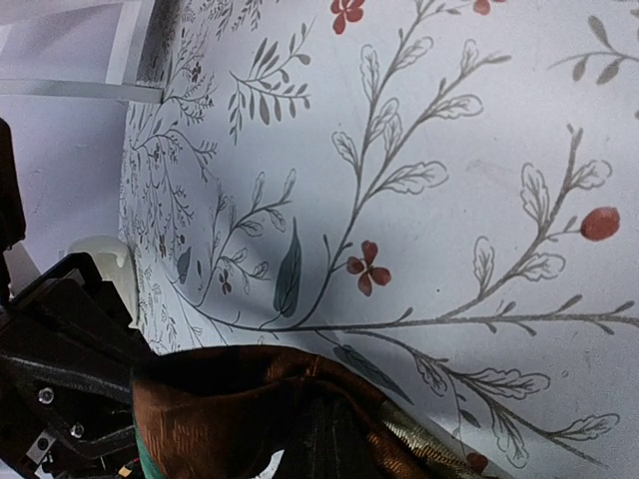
[request] Say whether the arm needs to shift left or right to align with the fabric at pixel column 216, row 409.
a. left
b. right
[reply] a
[request] Tell me how far into the scene the fabric at pixel column 216, row 409 sits, measured from the camera.
a. 0.07m
b. 0.03m
[reply] a
